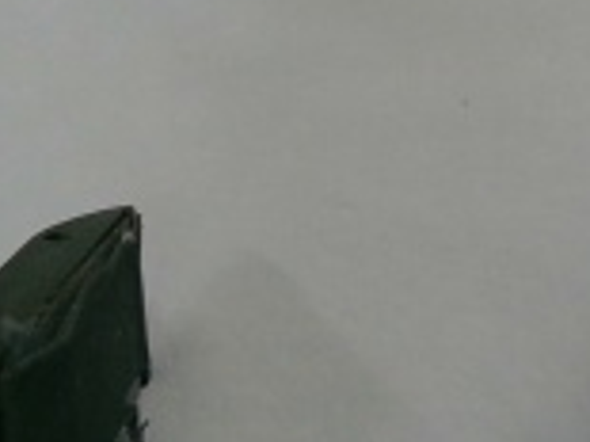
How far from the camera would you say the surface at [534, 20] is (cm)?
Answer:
approximately 13.2 cm
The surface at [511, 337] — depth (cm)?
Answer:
approximately 11.0 cm
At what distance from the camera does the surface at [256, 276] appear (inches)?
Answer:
approximately 4.6 in
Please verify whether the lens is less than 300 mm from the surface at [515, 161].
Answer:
yep
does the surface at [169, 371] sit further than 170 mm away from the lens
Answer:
nope
